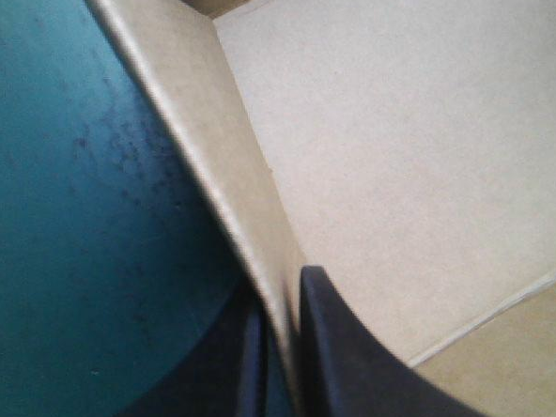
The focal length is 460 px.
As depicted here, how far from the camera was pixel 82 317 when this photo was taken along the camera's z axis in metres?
0.191

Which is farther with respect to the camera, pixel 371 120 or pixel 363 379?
pixel 371 120

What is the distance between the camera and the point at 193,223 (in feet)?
0.642

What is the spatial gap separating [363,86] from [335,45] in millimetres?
21

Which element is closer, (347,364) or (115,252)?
(347,364)

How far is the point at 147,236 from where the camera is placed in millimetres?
193

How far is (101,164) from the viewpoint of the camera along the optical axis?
188mm

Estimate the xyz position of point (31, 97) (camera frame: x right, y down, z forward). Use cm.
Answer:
(-9.7, -4.4, 18.3)

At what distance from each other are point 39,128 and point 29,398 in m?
0.108

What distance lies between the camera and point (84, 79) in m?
0.184

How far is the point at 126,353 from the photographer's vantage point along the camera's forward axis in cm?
19.6

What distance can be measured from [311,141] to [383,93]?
3.8cm

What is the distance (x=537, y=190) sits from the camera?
219 millimetres

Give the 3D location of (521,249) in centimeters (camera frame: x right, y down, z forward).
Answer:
(11.5, 1.9, 22.2)

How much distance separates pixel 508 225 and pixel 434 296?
0.049m

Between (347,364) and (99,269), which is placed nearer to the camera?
(347,364)

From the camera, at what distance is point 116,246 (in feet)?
0.628

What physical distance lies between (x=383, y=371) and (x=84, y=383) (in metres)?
0.159

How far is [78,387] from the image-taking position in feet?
0.635

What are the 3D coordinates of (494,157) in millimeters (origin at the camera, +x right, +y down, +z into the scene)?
(99, -23, 212)

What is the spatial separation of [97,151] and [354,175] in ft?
0.348
